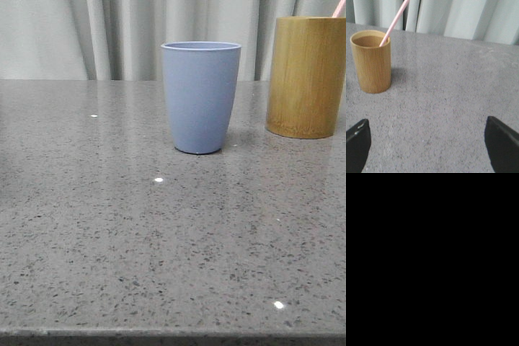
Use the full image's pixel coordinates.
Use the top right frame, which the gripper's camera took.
the holder @ <371, 62> lateral displacement from the gripper axis: 12.2 centimetres to the left
the chopstick @ <395, 21> vert. offset from the tool axis, wrist cam: 5.9 centimetres up
the chopstick @ <395, 21> side relative to gripper (left/right): Left
